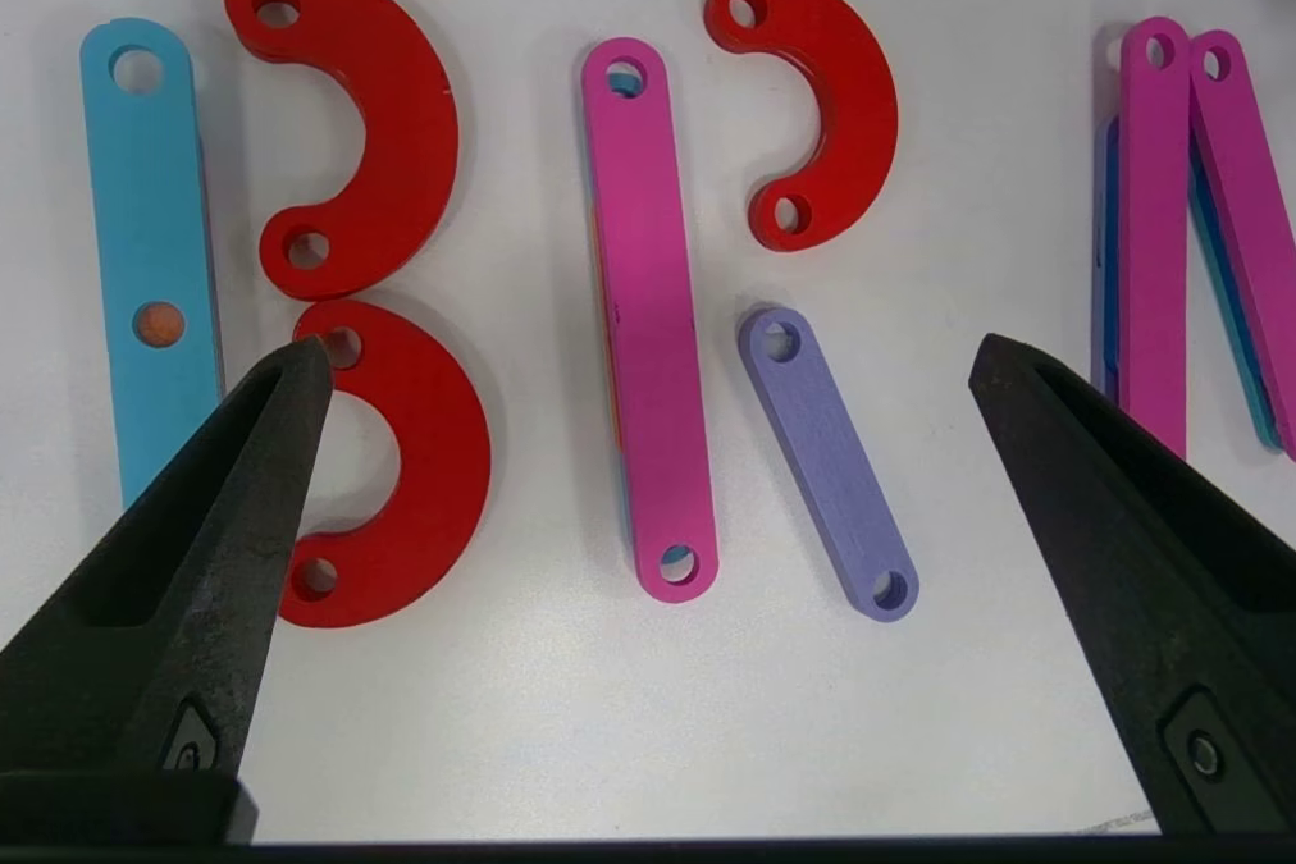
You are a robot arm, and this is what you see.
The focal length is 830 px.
### i need the depth for the pink strip at (646, 314)
Options: 4.0 in | 7.7 in
7.7 in

### Guess the length of the purple strip at (826, 453).
Options: 3.5 in | 6.8 in
3.5 in

### Estimate the pink strip at (646, 314)'s real width, not how big it looks in the image.
Options: 0.4 in | 0.1 in | 0.8 in | 0.2 in
0.8 in

### open gripper how much for the purple strip at (826, 453)?
Options: 0.8 in | 1.6 in
0.8 in

### Actual length of the pink strip at (646, 314), please.
Options: 3.5 in | 7.8 in | 5.2 in
5.2 in

### Which of these two is further from the camera: the red curve, the blue strip at (149, 263)?
Options: the blue strip | the red curve
the red curve

